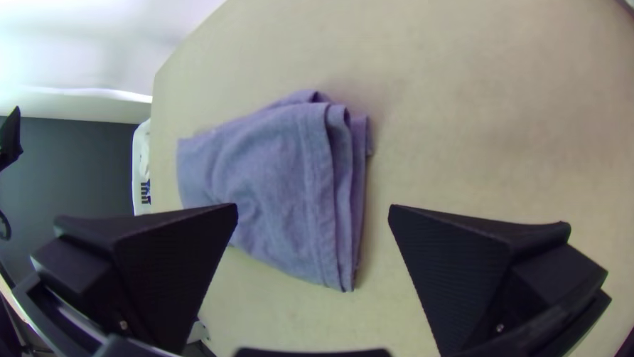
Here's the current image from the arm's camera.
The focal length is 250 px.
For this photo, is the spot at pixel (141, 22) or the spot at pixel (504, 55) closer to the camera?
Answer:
the spot at pixel (504, 55)
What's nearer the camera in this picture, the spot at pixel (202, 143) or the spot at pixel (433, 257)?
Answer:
the spot at pixel (433, 257)
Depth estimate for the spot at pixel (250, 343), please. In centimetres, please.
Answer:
about 33.2 centimeters
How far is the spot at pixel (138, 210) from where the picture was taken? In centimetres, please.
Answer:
about 89.4 centimeters
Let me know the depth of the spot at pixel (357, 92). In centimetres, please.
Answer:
about 19.1 centimeters
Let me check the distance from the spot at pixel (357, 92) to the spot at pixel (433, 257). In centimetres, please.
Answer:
about 15.3 centimeters
